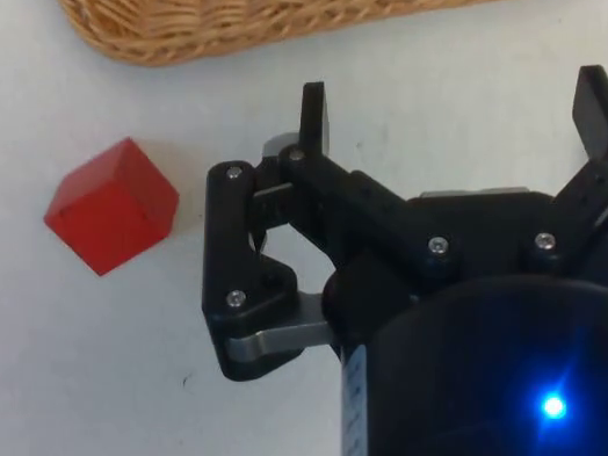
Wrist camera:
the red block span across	6.7 cm
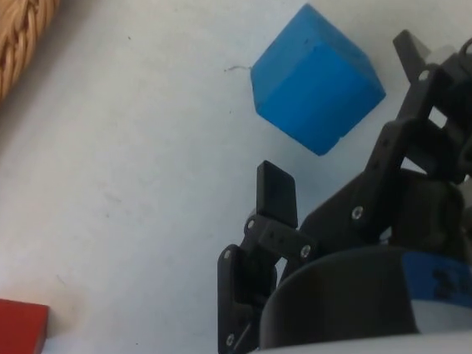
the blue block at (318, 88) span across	6.7 cm
